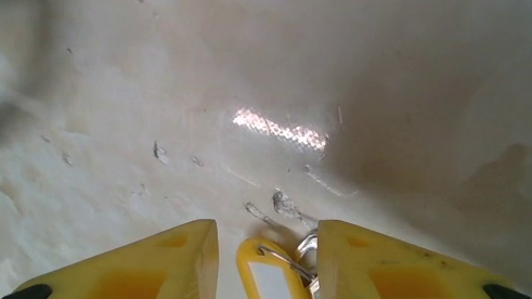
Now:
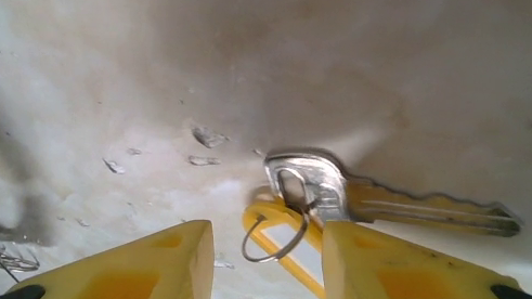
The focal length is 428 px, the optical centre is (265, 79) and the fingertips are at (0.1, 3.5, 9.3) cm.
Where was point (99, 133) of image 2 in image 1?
[173, 123]
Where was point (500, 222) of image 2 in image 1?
out of view
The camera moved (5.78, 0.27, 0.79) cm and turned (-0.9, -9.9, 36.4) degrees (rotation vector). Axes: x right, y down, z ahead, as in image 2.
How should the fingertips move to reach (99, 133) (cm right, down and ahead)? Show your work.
In image 1: (173, 123)
Lens distortion: small
Without the rotation = (173, 123) rotated by (0.9, 9.9, -36.4) degrees = (285, 139)
Shift in x = 285 − 99 = 186 px
Pixels from centre = 285 − 265 = 20 px
Depth = (focal length × move right − pixels from centre × move ahead) ÷ shift = (428 × 5.78 − 20 × 0.79) ÷ 186 = (2473.84 − 15.8) ÷ 186 = 2458.04 ÷ 186 = 13.2 cm
Right of the camera = (x − centre x) × depth ÷ focal length = (99 − 265) × 13.2 ÷ 428 = -5.1 cm
Down from the camera = (y − centre y) × depth ÷ focal length = (133 − 79) × 13.2 ÷ 428 = 1.7 cm
Offset = (right, down, depth) − fingertips = (-5.1, 1.7, 13.2) − (0.1, 3.5, 9.3) = (-5.2, -1.8, 3.9) cm
Between the fingers? no
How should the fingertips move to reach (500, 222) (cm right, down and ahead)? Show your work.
In image 1: out of view, so can't triangulate
Depth by eye ≈ 8.2 cm
Right of the camera = (x − centre x) × depth ÷ focal length = (500 − 265) × 8.2 ÷ 428 = 4.5 cm
Down from the camera = (y − centre y) × depth ÷ focal length = (222 − 79) × 8.2 ÷ 428 = 2.7 cm
Offset = (right, down, depth) − fingertips = (4.5, 2.7, 8.2) − (0.1, 3.5, 9.3) = (4.4, -0.8, -1.1) cm
Between the fingers? maybe
